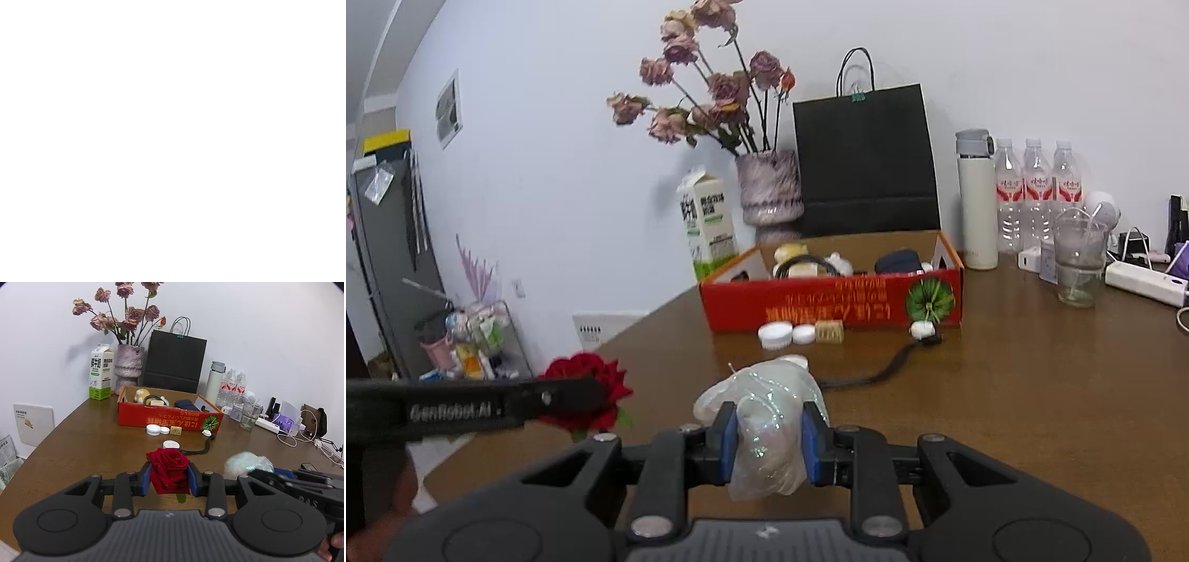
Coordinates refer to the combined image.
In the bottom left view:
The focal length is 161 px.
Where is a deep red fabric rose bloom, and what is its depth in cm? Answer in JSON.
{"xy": [169, 469], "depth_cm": 13.8}
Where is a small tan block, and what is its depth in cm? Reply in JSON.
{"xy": [176, 430], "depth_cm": 46.4}
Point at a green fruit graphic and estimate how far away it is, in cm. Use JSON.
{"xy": [210, 423], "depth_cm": 50.6}
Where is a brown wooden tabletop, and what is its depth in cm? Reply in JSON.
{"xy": [86, 444], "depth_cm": 34.5}
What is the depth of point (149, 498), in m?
0.25
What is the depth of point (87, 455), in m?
0.31
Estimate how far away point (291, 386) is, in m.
0.88
